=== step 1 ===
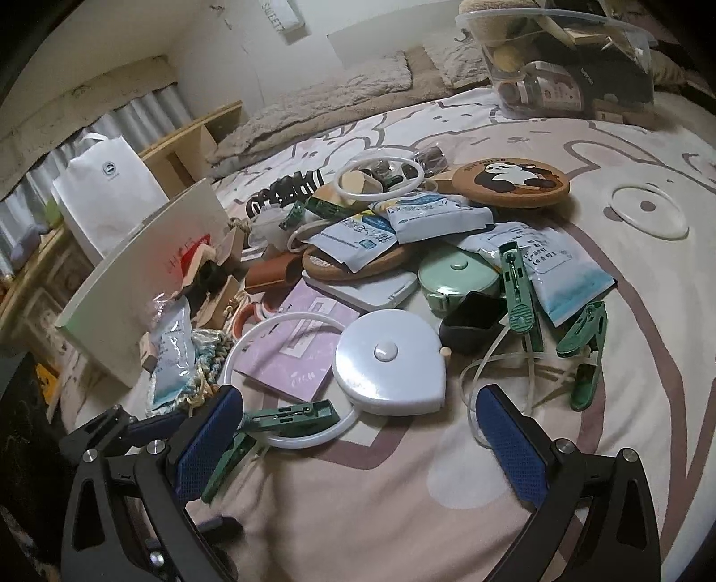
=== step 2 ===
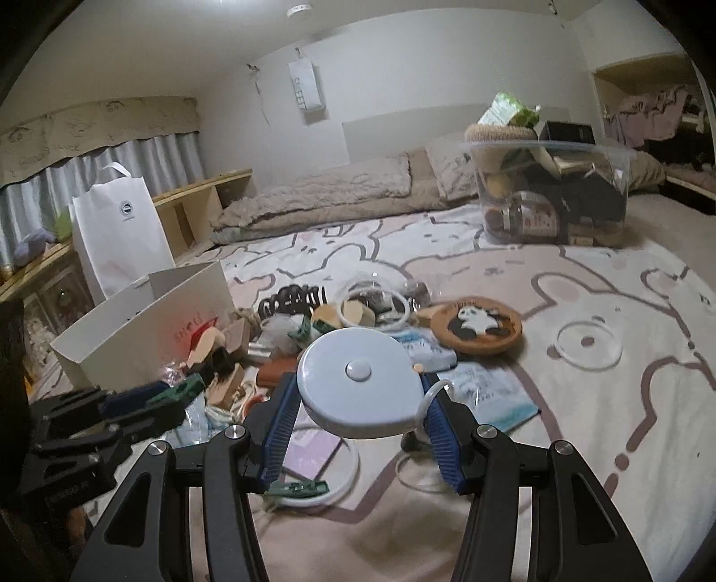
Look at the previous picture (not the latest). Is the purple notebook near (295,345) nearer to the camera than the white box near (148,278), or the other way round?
The purple notebook is closest.

